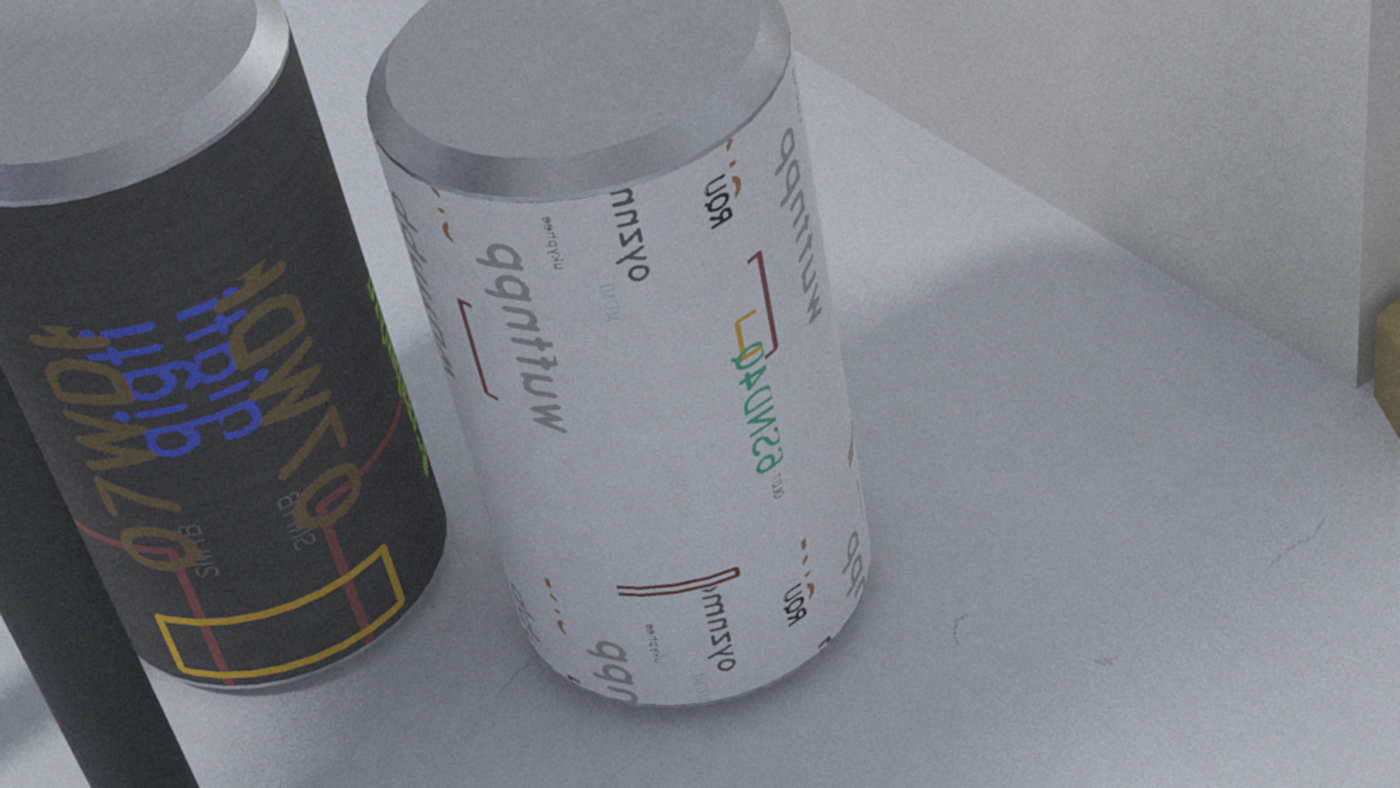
Verify: the can @ 634,329 has smaller depth from the camera than the surface at 997,46. Yes or no?
yes

Verify: the surface at 1349,1 has smaller depth from the camera than the surface at 14,514. Yes or no?
no

What is the distance between the surface at 465,14 and the can @ 634,329, measured point to point, in centimeters?
about 6 cm

What distance separates the surface at 85,595 from the camera, in centimeters?
about 36 cm

Any idea how far the surface at 85,595 is from the surface at 569,71, in centimeters?
about 11 cm

What's the distance to the surface at 569,71 from the camera position, in centimeters?
about 36 cm

